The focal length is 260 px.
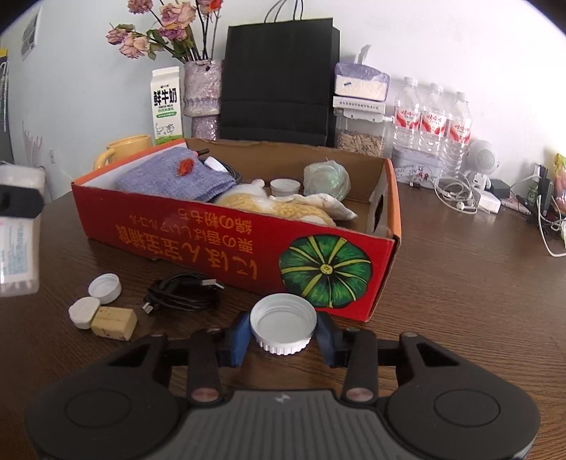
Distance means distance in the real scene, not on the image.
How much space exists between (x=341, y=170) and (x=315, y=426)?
11.64 inches

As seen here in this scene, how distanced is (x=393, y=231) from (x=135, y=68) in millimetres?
1005

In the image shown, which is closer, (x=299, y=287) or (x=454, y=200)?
(x=299, y=287)

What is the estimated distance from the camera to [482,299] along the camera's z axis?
202 millimetres

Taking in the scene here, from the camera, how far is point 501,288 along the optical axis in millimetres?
215

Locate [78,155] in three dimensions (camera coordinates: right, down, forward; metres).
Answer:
(-1.051, -0.512, 0.963)

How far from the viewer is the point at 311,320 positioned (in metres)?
0.137

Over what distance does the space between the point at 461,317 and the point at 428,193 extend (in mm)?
331

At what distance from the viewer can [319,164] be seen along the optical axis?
304mm

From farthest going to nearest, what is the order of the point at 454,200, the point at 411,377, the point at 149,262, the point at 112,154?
the point at 454,200 > the point at 112,154 > the point at 149,262 > the point at 411,377

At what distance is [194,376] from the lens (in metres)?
0.063

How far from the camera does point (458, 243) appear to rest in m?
0.287

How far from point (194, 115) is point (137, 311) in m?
0.552

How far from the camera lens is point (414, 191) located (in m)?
0.435

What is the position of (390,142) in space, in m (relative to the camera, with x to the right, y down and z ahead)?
(0.231, -0.245, 0.501)

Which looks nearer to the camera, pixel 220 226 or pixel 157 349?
pixel 157 349

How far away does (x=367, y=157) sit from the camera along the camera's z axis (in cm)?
32.2

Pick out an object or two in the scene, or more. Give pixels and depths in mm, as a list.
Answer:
- white lid [283,324]: 138 mm
